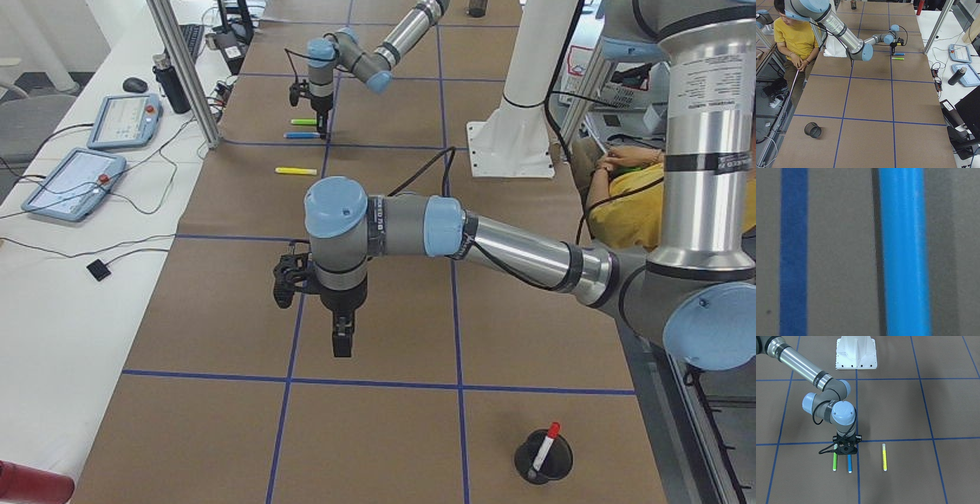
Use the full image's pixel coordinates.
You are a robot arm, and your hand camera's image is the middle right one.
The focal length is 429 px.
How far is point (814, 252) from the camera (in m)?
0.16
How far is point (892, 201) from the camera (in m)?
0.15
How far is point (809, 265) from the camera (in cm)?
15.8
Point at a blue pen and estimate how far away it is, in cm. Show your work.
Pixel: (905, 320)
Opposite edges: (885, 313), (929, 311)
Size in the image = sqrt((929 - 885)^2 + (313 - 311)^2) = 44 px
Actual size: about 1.5 cm
Distance = focal length * actual size / size in the image = 429 * 1.5 / 44 = 14.6 cm
